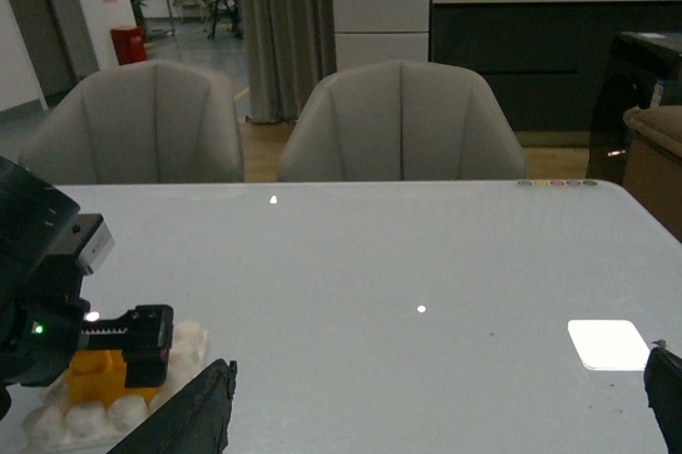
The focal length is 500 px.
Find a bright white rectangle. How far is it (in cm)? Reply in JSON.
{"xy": [607, 344], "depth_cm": 50.7}
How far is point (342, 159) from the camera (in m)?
0.980
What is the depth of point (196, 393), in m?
0.086
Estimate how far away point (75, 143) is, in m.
0.979
